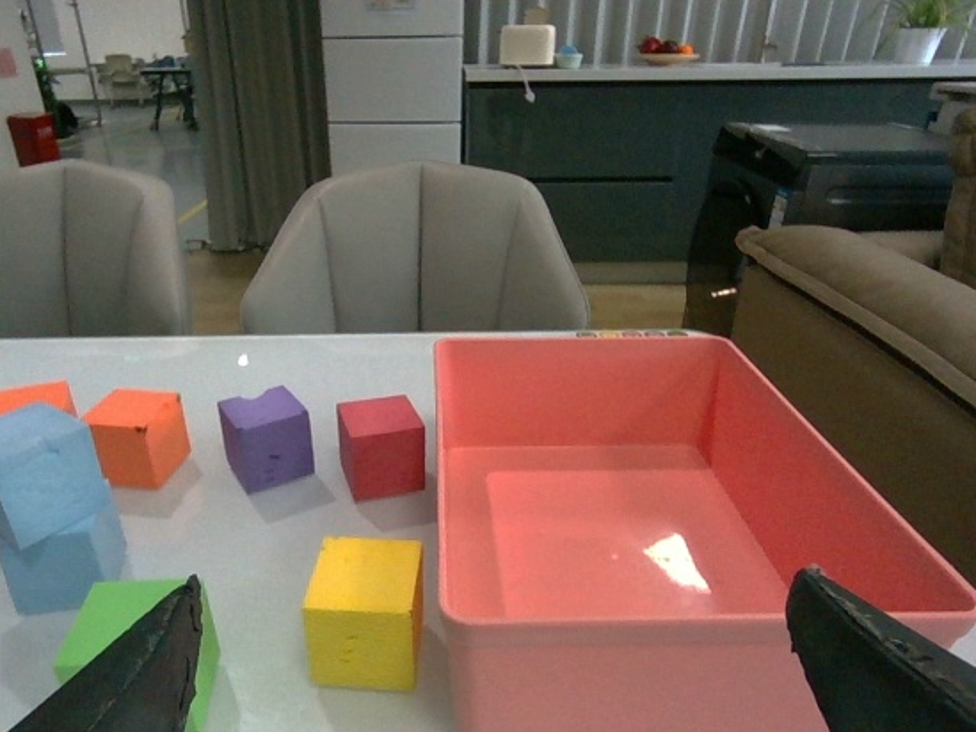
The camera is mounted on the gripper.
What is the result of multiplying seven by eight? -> Fifty-six
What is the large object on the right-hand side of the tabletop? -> It is an empty pink open-topped bin.
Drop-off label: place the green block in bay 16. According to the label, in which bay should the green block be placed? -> The green block should be placed in bay 16.
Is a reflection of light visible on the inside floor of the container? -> Yes, a bright patch of reflected light is visible there.
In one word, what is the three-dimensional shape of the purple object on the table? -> Cube
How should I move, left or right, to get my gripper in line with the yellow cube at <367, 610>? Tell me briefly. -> Left, judging by the image.
